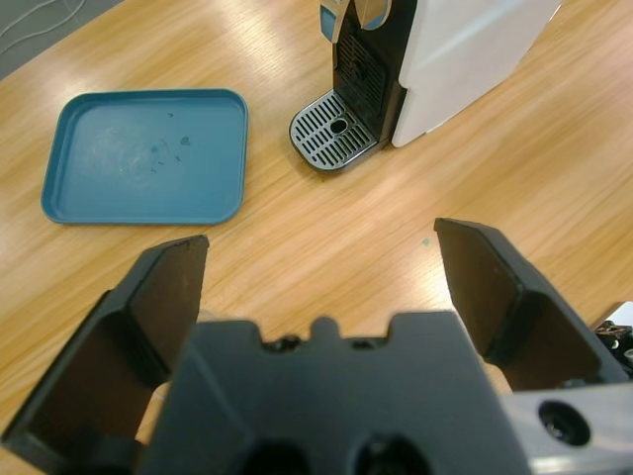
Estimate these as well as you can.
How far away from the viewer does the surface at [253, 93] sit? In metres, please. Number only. 0.365
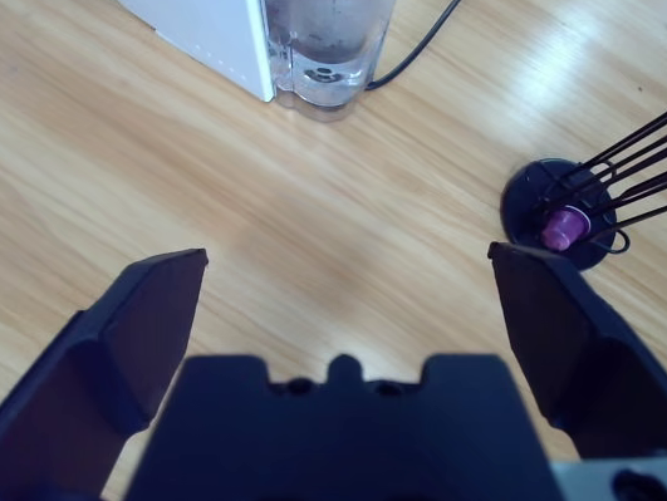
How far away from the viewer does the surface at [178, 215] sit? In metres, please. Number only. 0.325
